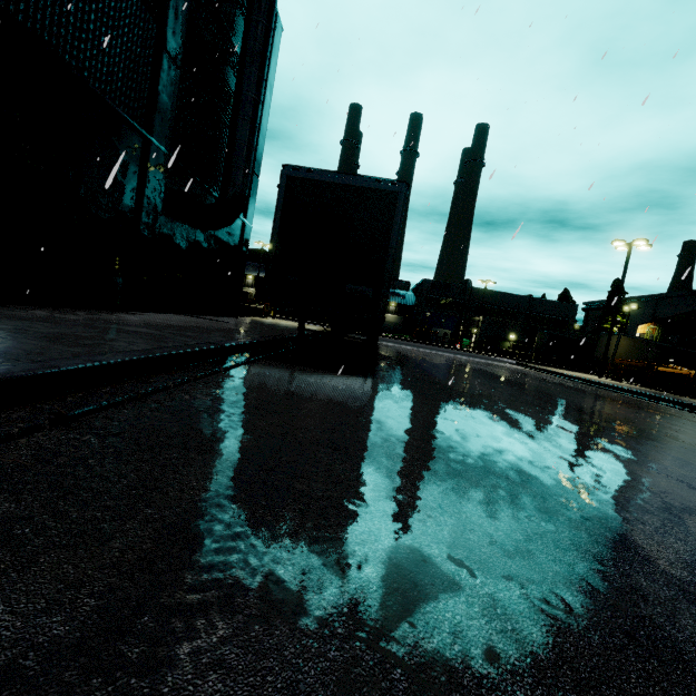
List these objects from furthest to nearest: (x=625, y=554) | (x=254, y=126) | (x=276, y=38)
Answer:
(x=276, y=38)
(x=254, y=126)
(x=625, y=554)

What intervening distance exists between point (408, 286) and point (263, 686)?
6971cm

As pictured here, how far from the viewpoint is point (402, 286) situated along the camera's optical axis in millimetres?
68731

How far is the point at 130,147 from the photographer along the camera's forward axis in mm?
9623

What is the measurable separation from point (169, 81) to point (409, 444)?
41.2 feet

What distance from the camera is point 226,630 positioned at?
46.4 inches

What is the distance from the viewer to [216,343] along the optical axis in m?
6.39

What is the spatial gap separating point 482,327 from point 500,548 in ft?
169

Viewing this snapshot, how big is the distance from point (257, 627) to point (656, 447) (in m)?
6.77

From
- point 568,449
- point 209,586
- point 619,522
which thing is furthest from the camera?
point 568,449

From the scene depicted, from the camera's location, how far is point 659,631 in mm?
1535

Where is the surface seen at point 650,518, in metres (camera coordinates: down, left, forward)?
(1.31, -2.33, 2.74)

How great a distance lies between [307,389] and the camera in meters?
5.27

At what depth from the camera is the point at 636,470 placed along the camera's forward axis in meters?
4.03

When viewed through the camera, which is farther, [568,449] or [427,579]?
[568,449]

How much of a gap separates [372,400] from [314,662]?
420 centimetres

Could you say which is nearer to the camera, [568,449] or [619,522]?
[619,522]

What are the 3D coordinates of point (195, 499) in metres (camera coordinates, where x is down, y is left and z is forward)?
(0.81, 0.82, 1.91)

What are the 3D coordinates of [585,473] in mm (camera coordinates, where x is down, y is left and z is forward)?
(1261, -2373, 3571)

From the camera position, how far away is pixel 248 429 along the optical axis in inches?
123

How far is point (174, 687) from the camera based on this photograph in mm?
982

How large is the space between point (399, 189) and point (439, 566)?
693 centimetres

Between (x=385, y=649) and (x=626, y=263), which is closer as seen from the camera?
(x=385, y=649)
